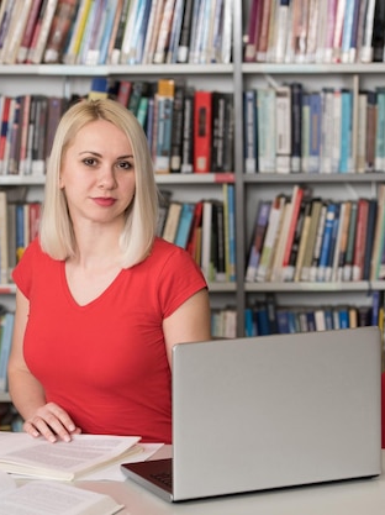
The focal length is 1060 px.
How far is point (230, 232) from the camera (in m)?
3.469
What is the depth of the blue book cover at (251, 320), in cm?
352.0
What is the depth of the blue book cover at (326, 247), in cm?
347.5
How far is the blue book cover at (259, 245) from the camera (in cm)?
349.4
